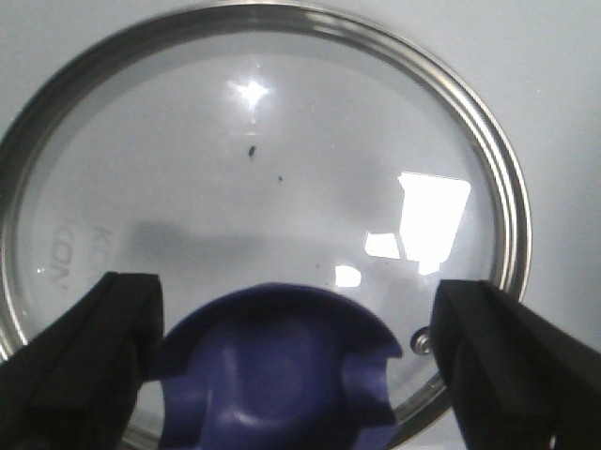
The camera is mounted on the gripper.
Ranking the surface at (134,397) and the surface at (205,90) by distance from the camera, which comes out farther? -> the surface at (205,90)
i need the depth for the surface at (382,280) -> 16.7 centimeters
What's the straight distance from the surface at (134,397) over to the surface at (135,322)? -> 1.5 centimeters
distance from camera to the surface at (135,322)? -> 8.8 centimeters
What's the distance from my viewpoint to the surface at (41,122)? -> 13.6 centimeters
So how far away from us is the surface at (36,420) in this picture? -> 6.7 centimeters
Estimate how far from the lens the surface at (261,41) is. -> 13.4 centimeters
Say how far the surface at (41,122) is from the surface at (382,280). -> 12.1 centimeters
